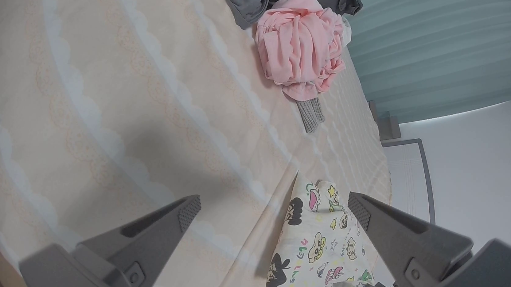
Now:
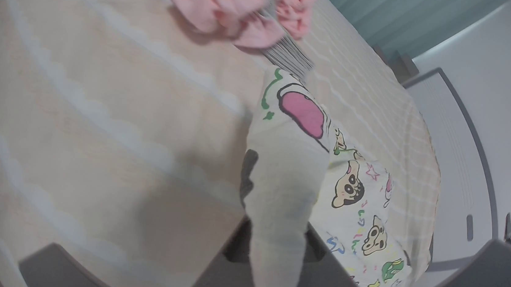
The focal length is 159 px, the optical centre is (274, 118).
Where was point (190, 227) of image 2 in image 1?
[239, 206]
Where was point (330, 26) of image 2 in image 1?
[342, 81]
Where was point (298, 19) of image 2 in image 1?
[325, 79]
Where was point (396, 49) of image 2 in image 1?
[388, 110]
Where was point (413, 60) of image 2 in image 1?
[400, 125]
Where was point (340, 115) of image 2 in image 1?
[327, 158]
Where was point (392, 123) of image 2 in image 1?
[361, 174]
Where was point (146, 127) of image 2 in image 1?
[231, 138]
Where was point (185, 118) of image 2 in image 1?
[252, 138]
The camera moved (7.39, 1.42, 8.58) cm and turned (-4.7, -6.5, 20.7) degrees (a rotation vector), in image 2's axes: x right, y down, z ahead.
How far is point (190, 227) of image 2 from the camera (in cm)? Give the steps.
In image 1: (239, 206)
Lens distortion: too large to triangulate
Depth by eye ≈ 9.0 cm
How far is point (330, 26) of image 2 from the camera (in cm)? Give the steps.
In image 1: (342, 81)
Lens distortion: too large to triangulate
Depth by eye ≈ 51.5 cm
